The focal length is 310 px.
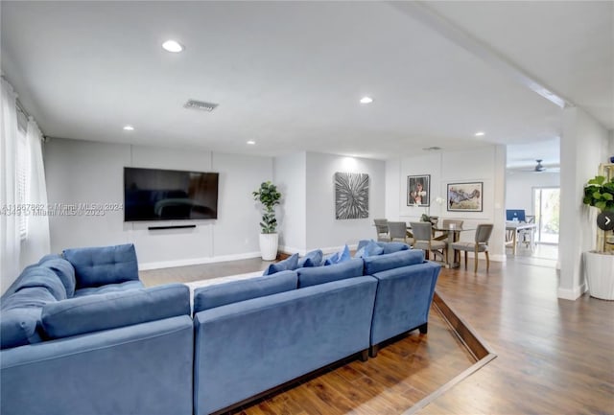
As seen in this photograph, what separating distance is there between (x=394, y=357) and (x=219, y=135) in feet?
14.2

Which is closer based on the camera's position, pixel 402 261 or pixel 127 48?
pixel 127 48

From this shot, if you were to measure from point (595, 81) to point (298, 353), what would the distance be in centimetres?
391

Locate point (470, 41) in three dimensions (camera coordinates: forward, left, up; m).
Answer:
(2.25, -1.20, 1.21)

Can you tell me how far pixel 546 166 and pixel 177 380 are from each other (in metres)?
11.9

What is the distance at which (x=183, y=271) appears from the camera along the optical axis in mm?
6043

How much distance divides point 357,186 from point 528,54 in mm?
5639

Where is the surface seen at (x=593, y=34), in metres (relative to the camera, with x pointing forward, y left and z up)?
(2.23, -2.08, 1.25)

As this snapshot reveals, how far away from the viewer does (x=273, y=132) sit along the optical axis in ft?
17.0

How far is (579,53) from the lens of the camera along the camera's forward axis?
2.52m

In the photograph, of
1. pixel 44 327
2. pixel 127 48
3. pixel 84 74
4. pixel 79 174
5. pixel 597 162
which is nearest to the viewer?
pixel 44 327

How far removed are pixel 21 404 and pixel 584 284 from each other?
603 cm

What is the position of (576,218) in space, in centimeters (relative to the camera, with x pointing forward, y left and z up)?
(399, -349, -14)

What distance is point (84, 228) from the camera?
222 inches

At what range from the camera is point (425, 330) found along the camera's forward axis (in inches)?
124

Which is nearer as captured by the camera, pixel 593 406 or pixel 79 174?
pixel 593 406

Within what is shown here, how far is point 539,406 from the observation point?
1.96m

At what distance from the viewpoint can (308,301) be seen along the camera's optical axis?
2.15 meters

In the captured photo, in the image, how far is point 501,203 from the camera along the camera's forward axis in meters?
6.54

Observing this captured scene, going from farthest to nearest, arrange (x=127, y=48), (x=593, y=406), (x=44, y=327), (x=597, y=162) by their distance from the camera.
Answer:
(x=597, y=162) > (x=127, y=48) > (x=593, y=406) > (x=44, y=327)

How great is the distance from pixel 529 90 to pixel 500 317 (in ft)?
8.14

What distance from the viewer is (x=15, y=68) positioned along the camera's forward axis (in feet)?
8.66

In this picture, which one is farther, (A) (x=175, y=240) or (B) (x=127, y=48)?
(A) (x=175, y=240)
